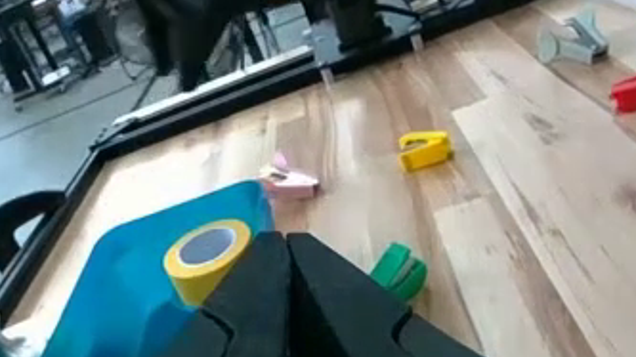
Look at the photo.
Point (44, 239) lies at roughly 66cm from the camera.
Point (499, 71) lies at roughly 57cm from the camera.
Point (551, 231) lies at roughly 36cm from the camera.
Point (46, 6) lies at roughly 466cm from the camera.
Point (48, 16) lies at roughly 469cm from the camera.
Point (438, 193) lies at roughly 43cm from the camera.
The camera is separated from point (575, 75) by 51cm.
